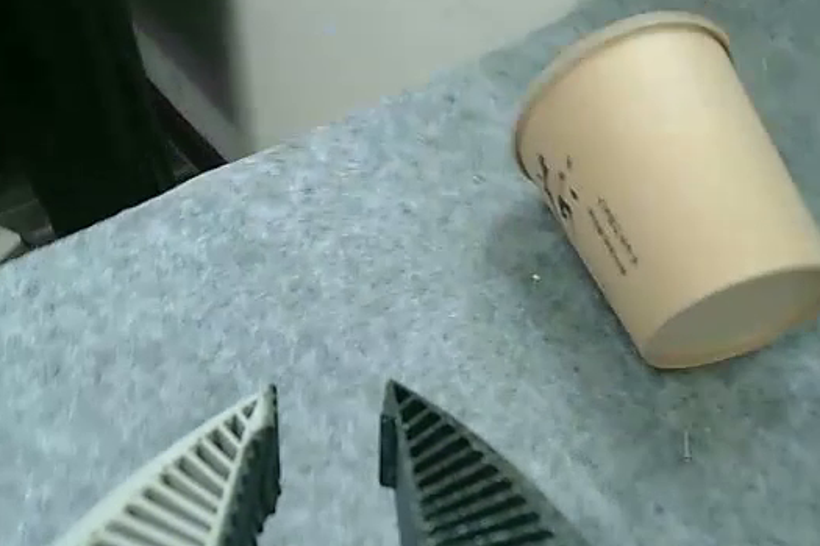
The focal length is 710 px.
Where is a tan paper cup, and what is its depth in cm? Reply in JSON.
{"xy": [644, 145], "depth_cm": 17.7}
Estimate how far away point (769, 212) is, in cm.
16.7
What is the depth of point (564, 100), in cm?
18.9
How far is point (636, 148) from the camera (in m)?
0.178
